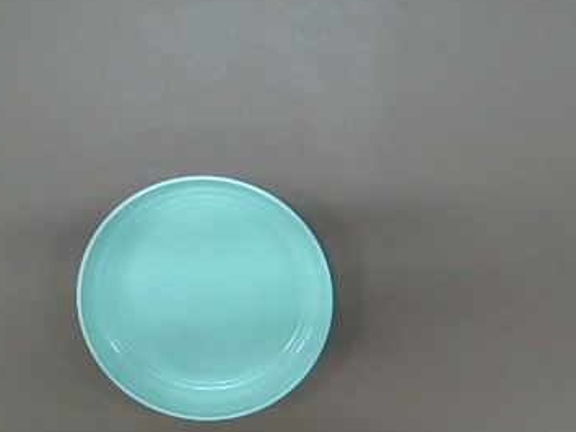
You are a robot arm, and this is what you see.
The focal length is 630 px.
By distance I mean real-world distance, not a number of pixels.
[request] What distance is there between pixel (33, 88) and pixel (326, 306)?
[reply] 10.9 inches
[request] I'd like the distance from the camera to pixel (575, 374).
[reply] 21.1 inches
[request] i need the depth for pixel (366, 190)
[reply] 19.8 inches
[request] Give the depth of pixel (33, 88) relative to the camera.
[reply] 18.8 inches
